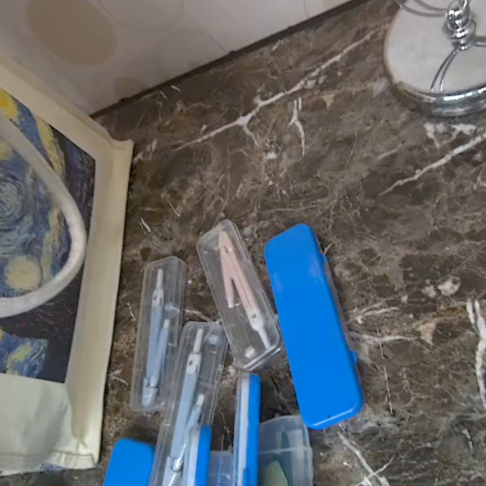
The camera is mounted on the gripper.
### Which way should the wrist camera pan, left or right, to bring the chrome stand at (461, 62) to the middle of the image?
right

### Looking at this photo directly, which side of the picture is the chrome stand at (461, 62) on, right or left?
right

